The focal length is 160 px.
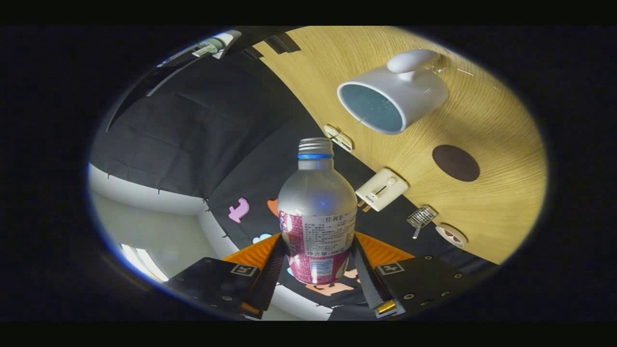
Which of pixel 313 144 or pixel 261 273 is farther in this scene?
pixel 313 144

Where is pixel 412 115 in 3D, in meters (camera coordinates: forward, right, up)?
(0.072, 0.059, 0.043)

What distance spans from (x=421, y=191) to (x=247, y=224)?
3.568ft

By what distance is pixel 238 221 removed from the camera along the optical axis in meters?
1.07

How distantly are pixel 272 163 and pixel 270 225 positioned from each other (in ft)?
1.55

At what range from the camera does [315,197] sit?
0.328ft

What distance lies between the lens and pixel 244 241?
1.04m

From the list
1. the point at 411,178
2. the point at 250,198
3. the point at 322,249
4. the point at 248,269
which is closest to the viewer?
the point at 248,269

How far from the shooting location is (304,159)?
11.1cm

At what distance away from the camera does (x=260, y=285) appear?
0.07m

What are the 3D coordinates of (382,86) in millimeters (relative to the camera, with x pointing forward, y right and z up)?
(64, 38, 57)

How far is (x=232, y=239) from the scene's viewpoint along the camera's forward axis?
1084 millimetres

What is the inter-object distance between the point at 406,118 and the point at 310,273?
147mm

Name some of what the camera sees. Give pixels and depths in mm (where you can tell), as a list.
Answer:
- dark round coaster [455, 163]
- white cup [393, 94]: 64 mm

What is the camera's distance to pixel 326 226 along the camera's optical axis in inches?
3.95

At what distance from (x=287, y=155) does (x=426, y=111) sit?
37.55 inches

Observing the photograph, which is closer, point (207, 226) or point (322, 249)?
point (322, 249)

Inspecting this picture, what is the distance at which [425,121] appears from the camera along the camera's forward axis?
0.449ft
